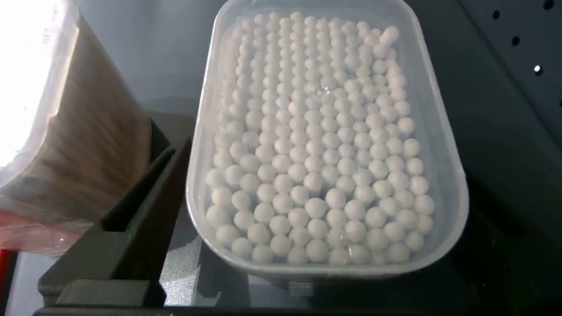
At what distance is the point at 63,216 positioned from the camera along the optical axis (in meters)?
0.10

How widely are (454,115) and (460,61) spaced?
4.4 cm

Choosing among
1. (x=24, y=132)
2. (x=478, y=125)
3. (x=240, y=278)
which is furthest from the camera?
(x=478, y=125)

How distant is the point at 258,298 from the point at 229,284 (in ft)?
0.05

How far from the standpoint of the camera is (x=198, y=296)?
13.3cm

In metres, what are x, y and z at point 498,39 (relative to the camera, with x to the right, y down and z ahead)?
(0.133, -0.073, 0.177)

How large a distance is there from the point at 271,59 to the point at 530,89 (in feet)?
0.52

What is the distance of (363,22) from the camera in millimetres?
99

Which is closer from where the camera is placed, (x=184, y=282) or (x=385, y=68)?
(x=385, y=68)

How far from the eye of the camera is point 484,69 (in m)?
0.19

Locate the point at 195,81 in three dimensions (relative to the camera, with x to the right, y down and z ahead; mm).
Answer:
(-57, -52, 193)

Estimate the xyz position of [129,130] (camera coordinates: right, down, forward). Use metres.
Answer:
(-0.077, -0.014, 0.148)

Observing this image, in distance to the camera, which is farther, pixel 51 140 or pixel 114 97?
pixel 114 97

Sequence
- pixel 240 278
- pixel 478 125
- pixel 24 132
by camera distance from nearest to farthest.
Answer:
1. pixel 24 132
2. pixel 240 278
3. pixel 478 125

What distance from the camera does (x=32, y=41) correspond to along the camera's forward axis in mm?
98

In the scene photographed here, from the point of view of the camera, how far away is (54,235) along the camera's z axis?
11.4cm

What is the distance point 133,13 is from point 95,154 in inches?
6.13

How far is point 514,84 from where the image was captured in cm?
17.2

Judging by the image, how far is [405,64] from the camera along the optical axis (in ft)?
0.33

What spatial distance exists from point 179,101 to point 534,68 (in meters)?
0.21

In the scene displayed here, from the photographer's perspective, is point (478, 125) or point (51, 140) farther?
point (478, 125)

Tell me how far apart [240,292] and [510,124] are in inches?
6.98

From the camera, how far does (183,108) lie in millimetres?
183
